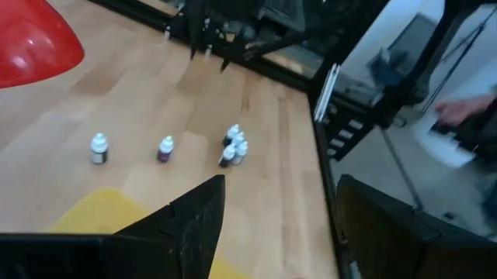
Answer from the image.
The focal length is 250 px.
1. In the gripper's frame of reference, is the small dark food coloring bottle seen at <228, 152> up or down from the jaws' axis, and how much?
9.6 centimeters down.
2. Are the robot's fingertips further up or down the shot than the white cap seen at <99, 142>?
Down.
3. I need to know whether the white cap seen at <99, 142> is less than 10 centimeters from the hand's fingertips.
No.
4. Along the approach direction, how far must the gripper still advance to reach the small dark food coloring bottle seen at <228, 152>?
Approximately 27.3 centimeters.
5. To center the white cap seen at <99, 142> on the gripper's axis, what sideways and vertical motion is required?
20.0 centimeters left, 5.1 centimeters down.
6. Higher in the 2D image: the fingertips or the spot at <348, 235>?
The fingertips.
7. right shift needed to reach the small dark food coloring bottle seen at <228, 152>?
No.
